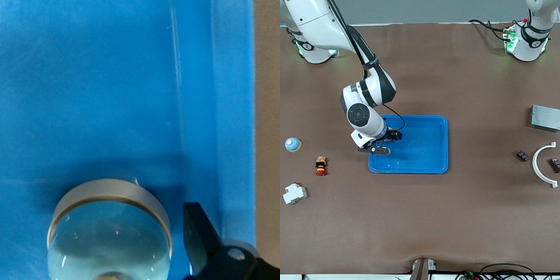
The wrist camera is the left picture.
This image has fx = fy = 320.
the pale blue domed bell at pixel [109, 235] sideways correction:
Right 1.0 centimeters.
